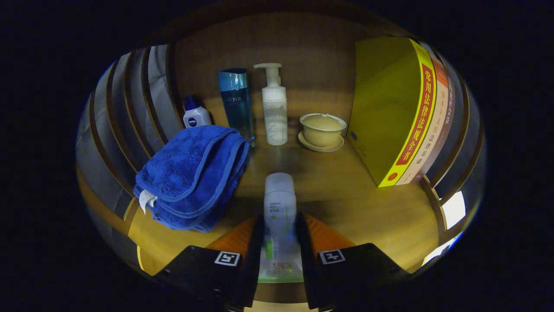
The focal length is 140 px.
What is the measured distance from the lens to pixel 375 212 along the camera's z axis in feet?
0.513

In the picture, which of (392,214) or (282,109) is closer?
(392,214)

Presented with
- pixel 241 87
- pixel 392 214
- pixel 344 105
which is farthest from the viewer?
pixel 344 105

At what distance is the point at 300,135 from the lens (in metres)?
0.290

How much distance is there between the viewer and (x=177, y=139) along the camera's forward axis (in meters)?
0.193

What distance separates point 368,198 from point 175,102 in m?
0.457

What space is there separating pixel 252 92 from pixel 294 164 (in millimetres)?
186

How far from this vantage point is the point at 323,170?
0.755ft

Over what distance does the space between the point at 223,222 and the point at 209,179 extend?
0.069m

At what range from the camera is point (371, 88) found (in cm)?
16.7

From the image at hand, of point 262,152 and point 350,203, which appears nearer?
point 350,203

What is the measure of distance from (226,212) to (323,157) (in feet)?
0.655

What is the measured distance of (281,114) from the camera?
253mm

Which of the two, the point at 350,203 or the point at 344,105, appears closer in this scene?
the point at 350,203

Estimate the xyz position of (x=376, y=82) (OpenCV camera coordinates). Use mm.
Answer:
(148, -140, 145)

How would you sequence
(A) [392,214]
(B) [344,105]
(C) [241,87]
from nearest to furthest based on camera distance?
(A) [392,214] → (C) [241,87] → (B) [344,105]

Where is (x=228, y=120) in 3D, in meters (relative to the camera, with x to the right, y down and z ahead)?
(-0.099, -0.090, 0.248)

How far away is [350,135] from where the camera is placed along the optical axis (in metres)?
0.283

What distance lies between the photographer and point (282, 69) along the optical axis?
8.51 inches

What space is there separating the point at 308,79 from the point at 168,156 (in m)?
0.288

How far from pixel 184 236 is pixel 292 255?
0.501ft

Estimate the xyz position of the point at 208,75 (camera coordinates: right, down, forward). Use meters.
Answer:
(-0.155, -0.213, 0.221)

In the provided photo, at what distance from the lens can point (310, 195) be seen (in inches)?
7.57
